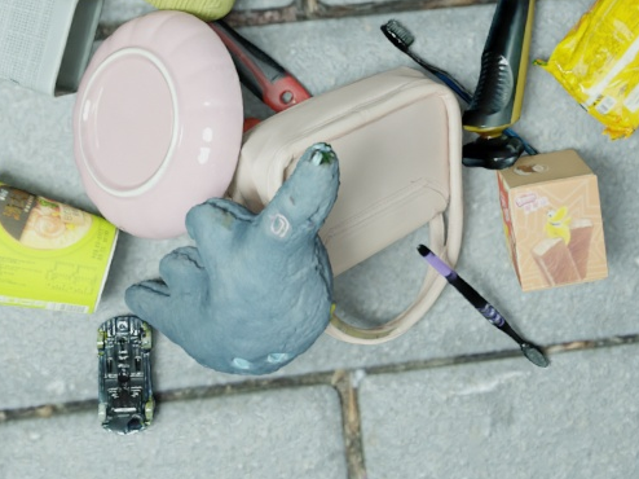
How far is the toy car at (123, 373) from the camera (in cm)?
105.0
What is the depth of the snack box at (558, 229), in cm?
104.5
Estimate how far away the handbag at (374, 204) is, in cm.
101.9
